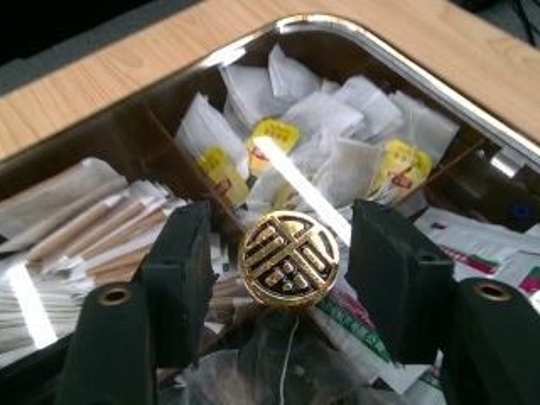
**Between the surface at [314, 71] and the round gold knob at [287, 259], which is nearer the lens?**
The round gold knob at [287, 259]

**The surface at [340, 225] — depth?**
About 0.167 m

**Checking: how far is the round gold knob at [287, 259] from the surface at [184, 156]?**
About 0.093 m

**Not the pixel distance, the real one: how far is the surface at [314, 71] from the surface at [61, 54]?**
About 1.013 m

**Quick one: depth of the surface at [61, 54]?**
About 0.982 m

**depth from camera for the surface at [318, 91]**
About 0.212 m

